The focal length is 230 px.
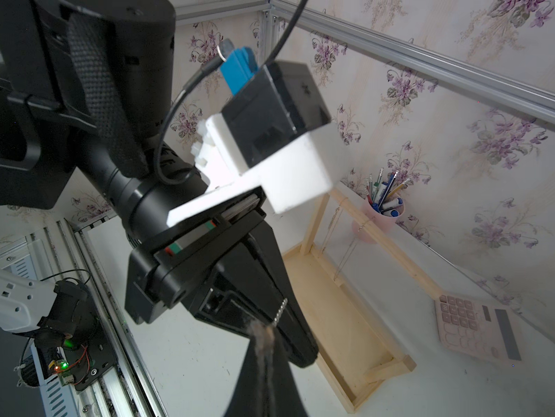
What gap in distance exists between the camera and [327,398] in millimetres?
451

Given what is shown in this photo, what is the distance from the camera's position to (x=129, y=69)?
10.5 centimetres

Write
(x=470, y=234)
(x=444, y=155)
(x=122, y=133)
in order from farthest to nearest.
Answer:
1. (x=470, y=234)
2. (x=444, y=155)
3. (x=122, y=133)

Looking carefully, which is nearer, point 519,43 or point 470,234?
point 519,43

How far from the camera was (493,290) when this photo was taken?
0.643m

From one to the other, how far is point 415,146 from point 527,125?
0.624 ft

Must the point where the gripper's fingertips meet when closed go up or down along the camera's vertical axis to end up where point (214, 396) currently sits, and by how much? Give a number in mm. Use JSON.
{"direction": "down", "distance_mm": 275}

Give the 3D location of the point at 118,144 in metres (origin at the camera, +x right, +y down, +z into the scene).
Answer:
(-0.086, -0.032, 0.119)

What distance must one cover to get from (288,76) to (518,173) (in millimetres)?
644

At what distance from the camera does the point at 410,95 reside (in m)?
0.572

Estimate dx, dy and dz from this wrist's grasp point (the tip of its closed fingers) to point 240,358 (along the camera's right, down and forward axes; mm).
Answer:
(-70, 232, 374)

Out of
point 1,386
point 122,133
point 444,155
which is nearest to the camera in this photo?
point 122,133

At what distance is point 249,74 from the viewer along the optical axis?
0.096 m

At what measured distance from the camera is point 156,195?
0.140 metres

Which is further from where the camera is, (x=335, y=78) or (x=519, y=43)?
(x=335, y=78)

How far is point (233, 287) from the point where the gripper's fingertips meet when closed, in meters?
0.042

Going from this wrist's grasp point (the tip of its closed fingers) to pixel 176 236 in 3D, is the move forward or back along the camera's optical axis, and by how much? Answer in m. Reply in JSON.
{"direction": "forward", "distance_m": 0.022}

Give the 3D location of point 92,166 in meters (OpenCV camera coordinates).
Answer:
(-0.124, -0.026, 0.147)

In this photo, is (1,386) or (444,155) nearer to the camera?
(1,386)

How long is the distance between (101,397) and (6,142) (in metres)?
0.484

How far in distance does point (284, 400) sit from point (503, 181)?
67.5 cm

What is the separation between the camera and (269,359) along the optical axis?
2.99 inches

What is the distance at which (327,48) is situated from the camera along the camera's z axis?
651 millimetres

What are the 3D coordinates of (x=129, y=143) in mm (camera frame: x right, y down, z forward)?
(-82, -33, 123)

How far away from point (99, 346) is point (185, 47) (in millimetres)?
675

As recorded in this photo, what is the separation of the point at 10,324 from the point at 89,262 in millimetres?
245

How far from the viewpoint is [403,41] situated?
1.716ft
